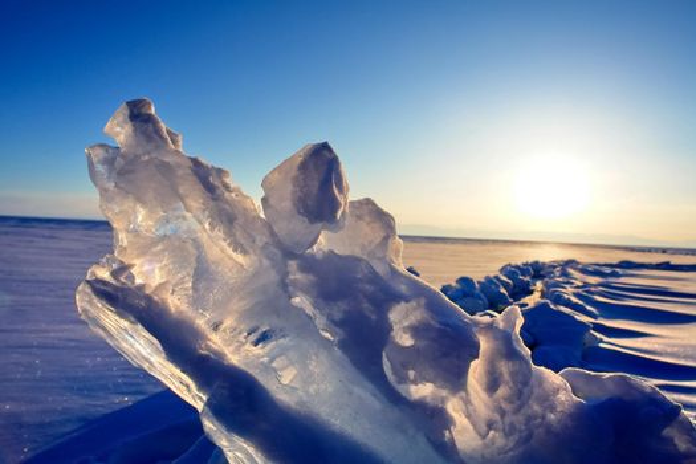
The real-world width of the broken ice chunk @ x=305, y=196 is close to 0.145 m.
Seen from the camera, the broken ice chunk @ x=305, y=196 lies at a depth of 1.166 m.
